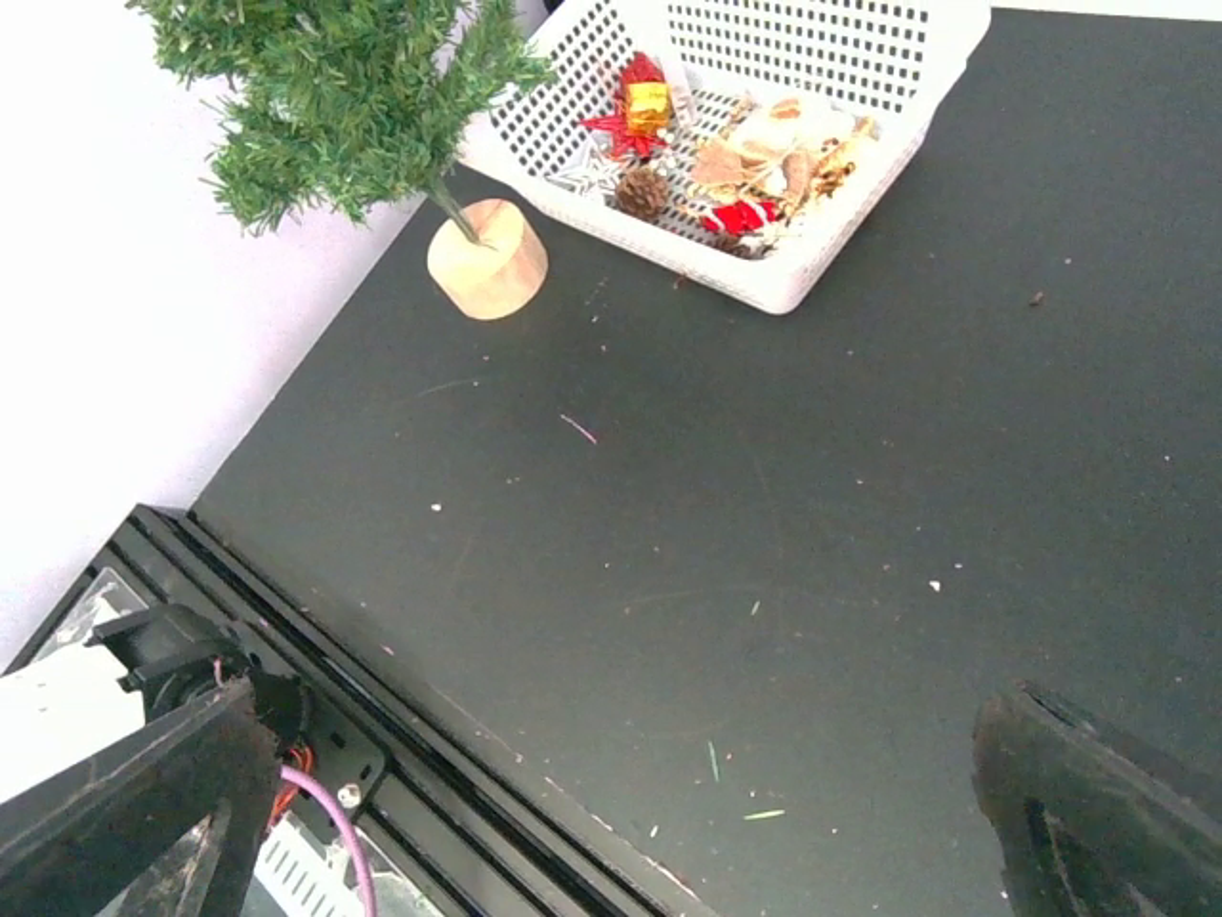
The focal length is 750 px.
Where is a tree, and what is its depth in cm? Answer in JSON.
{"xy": [346, 109], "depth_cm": 46.6}
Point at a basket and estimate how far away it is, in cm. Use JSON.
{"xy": [884, 62], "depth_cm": 56.0}
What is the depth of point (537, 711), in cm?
49.5
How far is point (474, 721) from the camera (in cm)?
50.9
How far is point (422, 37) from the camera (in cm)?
48.2
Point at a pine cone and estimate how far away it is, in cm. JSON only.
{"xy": [642, 191], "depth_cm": 60.9}
